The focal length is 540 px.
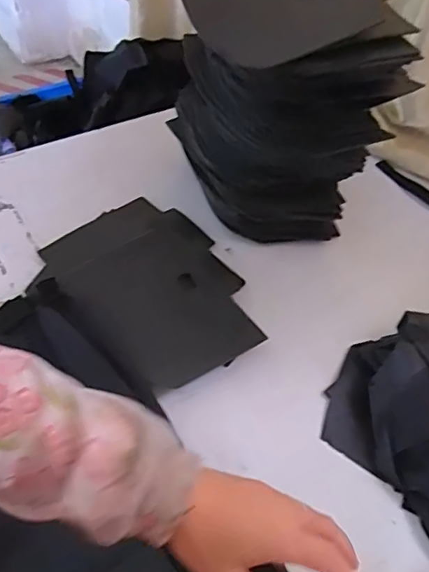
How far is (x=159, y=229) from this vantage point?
28.82 inches

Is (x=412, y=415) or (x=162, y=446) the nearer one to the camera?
(x=162, y=446)

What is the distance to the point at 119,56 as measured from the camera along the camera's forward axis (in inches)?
46.40

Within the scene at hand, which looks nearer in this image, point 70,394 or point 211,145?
point 70,394

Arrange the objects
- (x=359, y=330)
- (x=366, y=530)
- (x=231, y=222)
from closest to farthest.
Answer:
(x=366, y=530) < (x=359, y=330) < (x=231, y=222)

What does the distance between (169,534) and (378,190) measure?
2.162ft

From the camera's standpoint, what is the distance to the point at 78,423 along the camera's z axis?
347 mm

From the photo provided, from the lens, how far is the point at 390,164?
88.8 centimetres

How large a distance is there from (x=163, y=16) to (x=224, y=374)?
1.311 meters

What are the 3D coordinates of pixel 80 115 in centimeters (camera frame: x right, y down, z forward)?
(-29.6, -37.6, 117.6)

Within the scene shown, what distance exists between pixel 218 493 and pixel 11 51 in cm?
233.7

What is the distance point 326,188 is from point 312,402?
0.280m

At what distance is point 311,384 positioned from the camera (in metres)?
0.625

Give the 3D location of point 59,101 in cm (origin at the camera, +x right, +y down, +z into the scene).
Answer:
(-33.9, -40.2, 116.1)

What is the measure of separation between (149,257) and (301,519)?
40.5 centimetres

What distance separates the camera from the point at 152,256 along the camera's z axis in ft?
2.285

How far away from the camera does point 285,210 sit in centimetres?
72.4

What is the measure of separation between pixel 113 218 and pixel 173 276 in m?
0.138

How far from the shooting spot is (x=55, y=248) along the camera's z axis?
706 mm

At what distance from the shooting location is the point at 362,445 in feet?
1.911

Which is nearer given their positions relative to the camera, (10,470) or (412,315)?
(10,470)

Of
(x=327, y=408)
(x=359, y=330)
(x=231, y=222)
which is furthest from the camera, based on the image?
(x=231, y=222)

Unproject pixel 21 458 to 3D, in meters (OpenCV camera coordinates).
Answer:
(-0.122, 0.110, 0.340)
